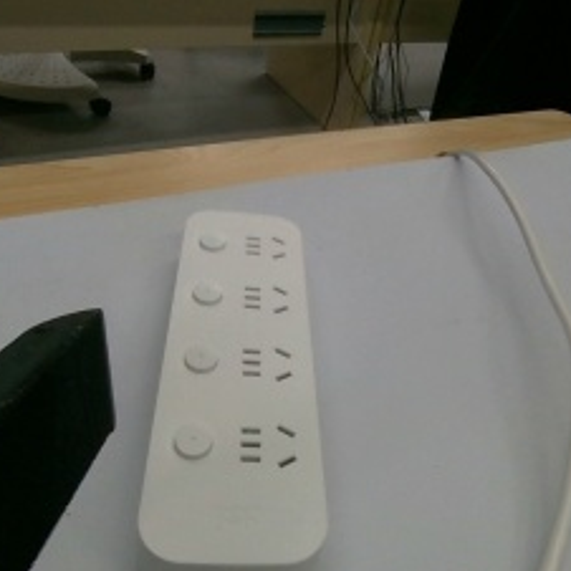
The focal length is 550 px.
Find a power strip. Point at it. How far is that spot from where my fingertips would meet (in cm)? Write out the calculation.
Where the fingertips would meet: pixel (342, 334), depth ≈ 11.4 cm
Power strip: pixel (236, 400), depth ≈ 23.0 cm
Forward = object depth - fingertip depth = 23.0 - 11.4 = 11.6 cm
Right of the fingertips ≈ -3.5 cm
Down from the fingertips ≈ 3.5 cm
Distance = sqrt(forward^2 + right^2 + down^2) = sqrt(11.6^2 + (-3.5)^2 + 3.5^2) = 12.6 cm
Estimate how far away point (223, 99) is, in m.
1.95
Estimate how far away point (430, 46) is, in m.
1.73
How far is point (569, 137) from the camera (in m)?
0.62
